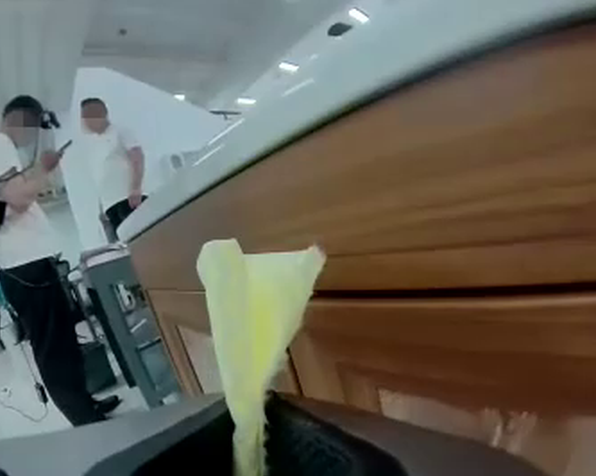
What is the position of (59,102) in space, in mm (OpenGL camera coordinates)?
(-2542, 1574, -2147)

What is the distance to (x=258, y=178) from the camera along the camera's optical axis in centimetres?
13.4

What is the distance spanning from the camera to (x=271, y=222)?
0.138 meters

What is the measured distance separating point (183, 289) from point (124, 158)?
6.153ft

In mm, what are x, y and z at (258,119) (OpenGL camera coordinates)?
(-17, 55, -119)

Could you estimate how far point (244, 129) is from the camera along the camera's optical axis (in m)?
0.127

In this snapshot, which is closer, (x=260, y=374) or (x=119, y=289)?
(x=260, y=374)

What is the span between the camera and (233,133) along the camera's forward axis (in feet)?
0.435

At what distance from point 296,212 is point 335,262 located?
29mm

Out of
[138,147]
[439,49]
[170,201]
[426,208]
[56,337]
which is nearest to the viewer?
[439,49]

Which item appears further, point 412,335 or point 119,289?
point 119,289

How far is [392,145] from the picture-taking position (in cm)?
9.0

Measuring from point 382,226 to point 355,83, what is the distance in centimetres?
5.1

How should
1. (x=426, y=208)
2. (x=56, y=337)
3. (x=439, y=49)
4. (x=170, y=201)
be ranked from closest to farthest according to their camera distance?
(x=439, y=49)
(x=426, y=208)
(x=170, y=201)
(x=56, y=337)

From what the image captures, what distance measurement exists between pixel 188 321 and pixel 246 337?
209mm

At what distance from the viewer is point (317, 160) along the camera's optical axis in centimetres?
11.0

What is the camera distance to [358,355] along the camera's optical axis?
0.123 m

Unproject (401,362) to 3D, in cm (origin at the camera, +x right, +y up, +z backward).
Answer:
(4.6, -5.2, -10.8)

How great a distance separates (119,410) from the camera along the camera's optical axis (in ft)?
3.439

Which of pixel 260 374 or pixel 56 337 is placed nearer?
pixel 260 374

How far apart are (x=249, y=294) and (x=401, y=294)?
0.196ft

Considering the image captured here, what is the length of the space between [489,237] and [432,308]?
3.3cm

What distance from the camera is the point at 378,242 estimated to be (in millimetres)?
103
